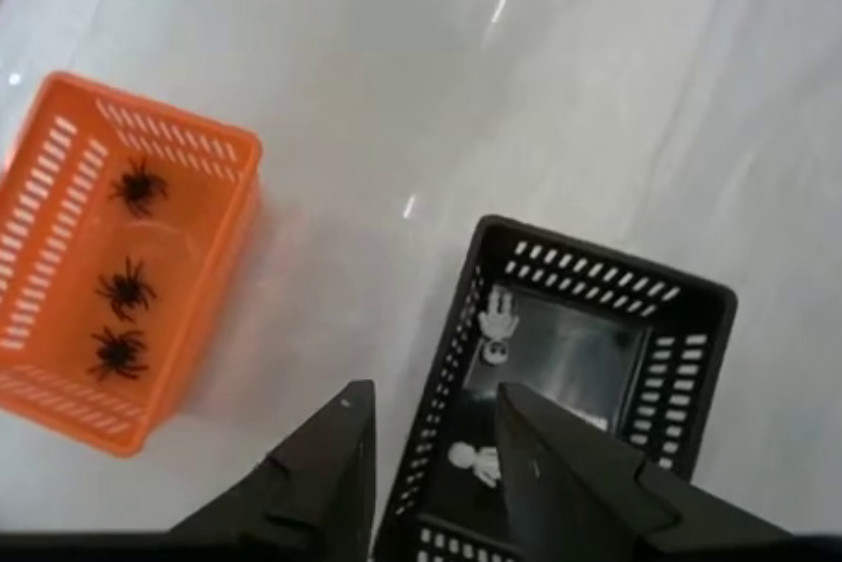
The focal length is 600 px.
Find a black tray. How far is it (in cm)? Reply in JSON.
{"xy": [671, 365], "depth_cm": 26.9}
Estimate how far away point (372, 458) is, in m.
0.091
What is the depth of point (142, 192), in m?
0.321
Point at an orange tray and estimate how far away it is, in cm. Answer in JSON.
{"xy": [62, 268], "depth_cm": 31.6}
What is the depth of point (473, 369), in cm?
29.5
